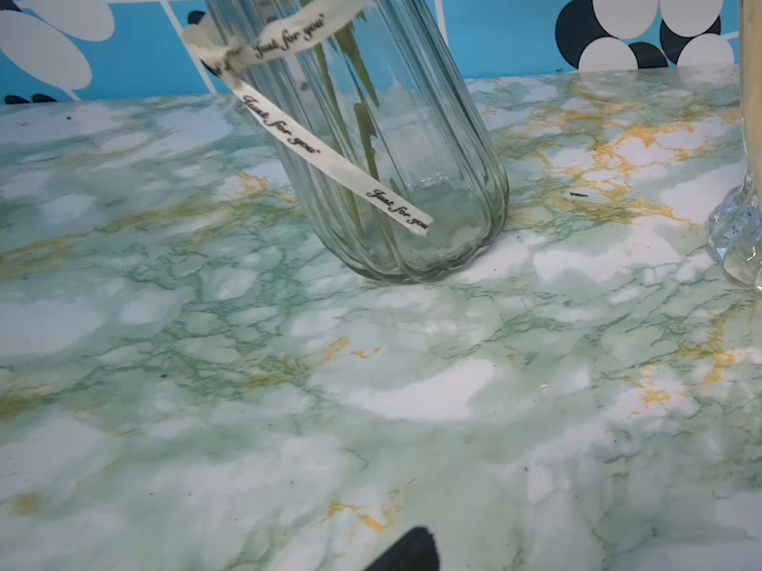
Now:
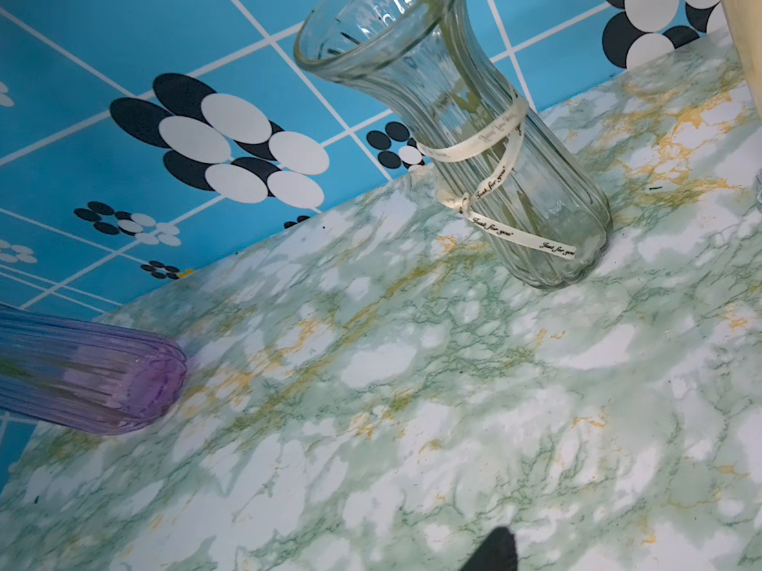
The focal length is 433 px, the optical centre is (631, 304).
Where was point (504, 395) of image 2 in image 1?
[222, 434]
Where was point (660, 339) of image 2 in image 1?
[529, 395]
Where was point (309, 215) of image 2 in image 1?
[56, 97]
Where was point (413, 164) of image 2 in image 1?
hidden
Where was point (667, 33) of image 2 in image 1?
[634, 46]
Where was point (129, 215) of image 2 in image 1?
out of view
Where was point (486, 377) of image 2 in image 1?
[206, 395]
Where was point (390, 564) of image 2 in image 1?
out of view
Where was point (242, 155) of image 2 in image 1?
out of view
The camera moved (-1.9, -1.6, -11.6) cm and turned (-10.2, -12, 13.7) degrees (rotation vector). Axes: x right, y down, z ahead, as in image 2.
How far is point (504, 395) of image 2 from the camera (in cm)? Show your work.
Same point in image 1: (222, 434)
Lens distortion: small, but non-square pixels can throw off triangulation
Estimated depth ≈ 34.0 cm
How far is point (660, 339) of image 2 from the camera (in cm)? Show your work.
Same point in image 1: (529, 395)
Lens distortion: small
With the camera's turn undone = (529, 395) rotated by (10.2, 12, -13.7) degrees = (636, 326)
Disparity in x = 636 − 660 = -24 px
Pixels from centre = 636 − 631 = 5 px
Depth = (focal length × move right − pixels from centre × move ahead) / disparity = (433 × (-1.9) − 5 × (-11.6)) / (-24) = (-822.7 − (-58)) / (-24) = -764.7 / (-24) = 31.9 cm
